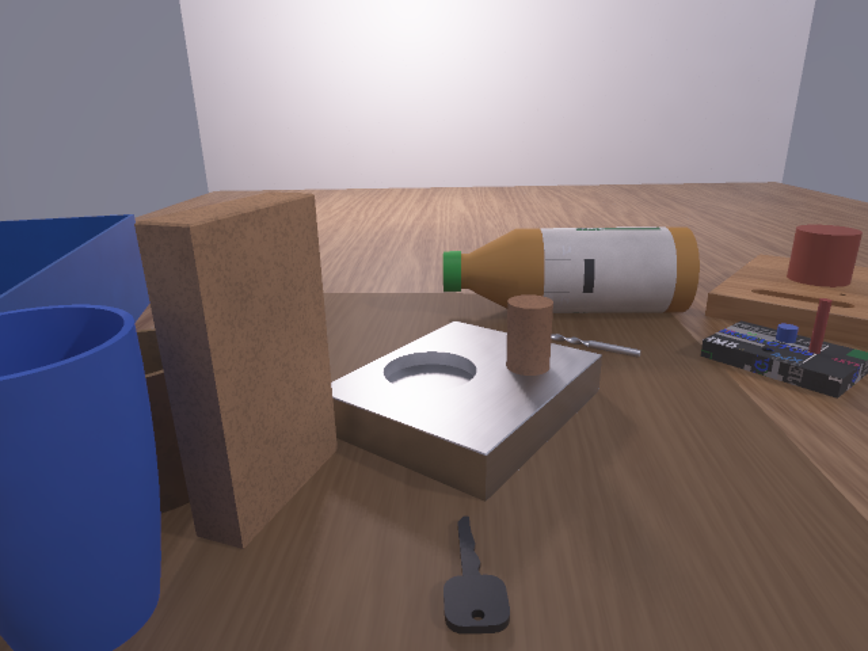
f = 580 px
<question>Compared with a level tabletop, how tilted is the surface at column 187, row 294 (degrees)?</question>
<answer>Around 90 deg.</answer>
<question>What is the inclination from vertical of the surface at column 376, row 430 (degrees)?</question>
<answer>Around 0 deg.</answer>
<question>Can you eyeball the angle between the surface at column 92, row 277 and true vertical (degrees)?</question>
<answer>Around 0 deg.</answer>
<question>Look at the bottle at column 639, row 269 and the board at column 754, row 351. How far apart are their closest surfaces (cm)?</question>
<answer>Around 3.4 centimeters.</answer>
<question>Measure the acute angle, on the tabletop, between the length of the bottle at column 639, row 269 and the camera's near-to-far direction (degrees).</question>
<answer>Around 87 deg.</answer>
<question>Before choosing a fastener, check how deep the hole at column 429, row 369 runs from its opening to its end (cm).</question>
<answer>Around 0.8 centimeters.</answer>
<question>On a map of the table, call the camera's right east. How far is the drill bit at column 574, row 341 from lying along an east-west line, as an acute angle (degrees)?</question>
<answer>Around 34 deg.</answer>
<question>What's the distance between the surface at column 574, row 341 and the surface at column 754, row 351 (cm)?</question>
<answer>Around 10.1 centimeters.</answer>
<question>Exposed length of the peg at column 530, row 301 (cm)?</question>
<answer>Around 3.4 centimeters.</answer>
